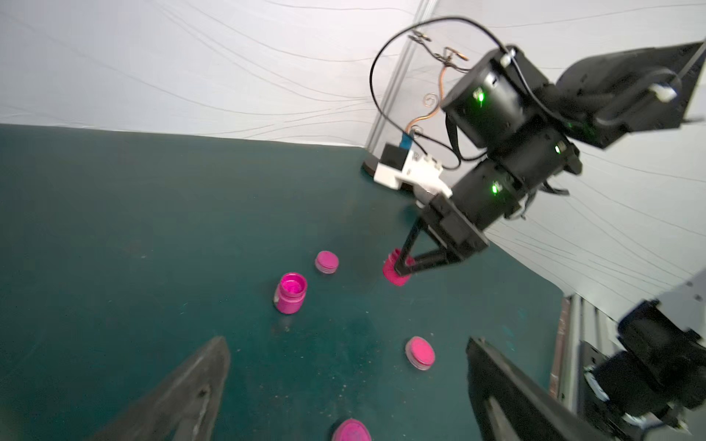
In this photo, which way should my eyes move to go from the pink paint jar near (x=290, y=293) to the pink lid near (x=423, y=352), left or right? Format: JSON -> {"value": "right"}
Which direction should a lid resting on the pink lid be shifted in the image to cover the pink paint jar instead, left or right? Format: JSON -> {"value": "left"}
